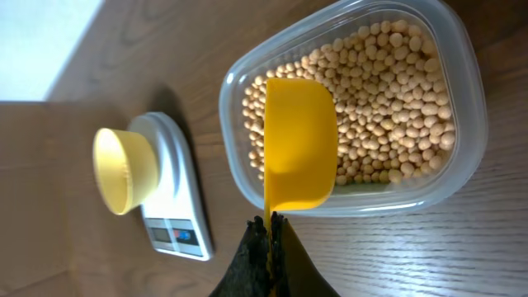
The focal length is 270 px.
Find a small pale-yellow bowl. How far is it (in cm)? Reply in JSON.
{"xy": [112, 165], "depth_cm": 40.8}
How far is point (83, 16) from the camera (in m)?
0.543
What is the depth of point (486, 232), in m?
0.171
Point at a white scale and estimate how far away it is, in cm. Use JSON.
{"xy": [171, 209], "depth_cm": 38.9}
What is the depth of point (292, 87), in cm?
11.2
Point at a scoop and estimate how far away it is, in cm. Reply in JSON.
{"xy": [301, 120], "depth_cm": 10.5}
